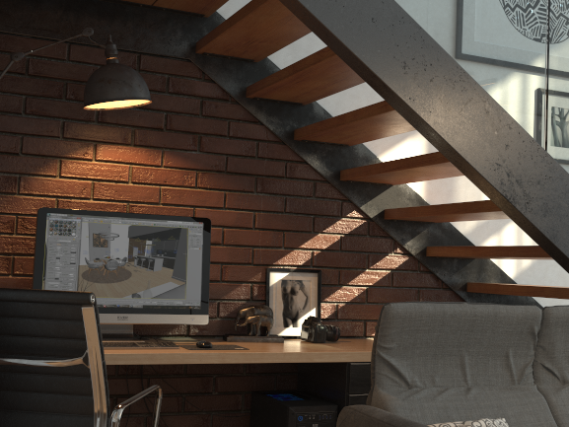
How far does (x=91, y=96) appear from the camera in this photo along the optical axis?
350 cm

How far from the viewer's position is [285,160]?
4195 mm

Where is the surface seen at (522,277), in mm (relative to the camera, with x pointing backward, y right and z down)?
(-4657, 1287, 349)

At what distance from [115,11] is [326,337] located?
1734 mm

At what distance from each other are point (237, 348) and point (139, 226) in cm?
67

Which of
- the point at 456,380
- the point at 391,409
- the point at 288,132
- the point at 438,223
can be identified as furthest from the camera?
the point at 438,223

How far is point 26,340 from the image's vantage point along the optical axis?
267 centimetres

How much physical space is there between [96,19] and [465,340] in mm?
2123

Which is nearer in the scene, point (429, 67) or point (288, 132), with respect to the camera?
point (429, 67)

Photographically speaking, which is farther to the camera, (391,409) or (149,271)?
(149,271)

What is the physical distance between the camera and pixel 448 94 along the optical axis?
10.2 feet

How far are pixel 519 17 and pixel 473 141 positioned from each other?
0.56 metres

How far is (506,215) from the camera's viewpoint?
3653 mm

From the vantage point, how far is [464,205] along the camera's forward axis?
367 cm

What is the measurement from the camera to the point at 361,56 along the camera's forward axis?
300 centimetres

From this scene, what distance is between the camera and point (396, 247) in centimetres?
439

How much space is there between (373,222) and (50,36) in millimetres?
1723

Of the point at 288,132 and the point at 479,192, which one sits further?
the point at 479,192

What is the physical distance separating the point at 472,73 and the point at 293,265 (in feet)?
4.61

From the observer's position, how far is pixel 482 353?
3.01m

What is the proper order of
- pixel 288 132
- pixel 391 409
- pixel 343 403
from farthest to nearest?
pixel 288 132, pixel 343 403, pixel 391 409

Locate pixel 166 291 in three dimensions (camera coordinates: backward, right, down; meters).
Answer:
(-3.77, -0.49, 0.33)

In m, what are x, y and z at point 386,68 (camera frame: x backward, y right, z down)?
(-3.04, 0.36, -0.51)
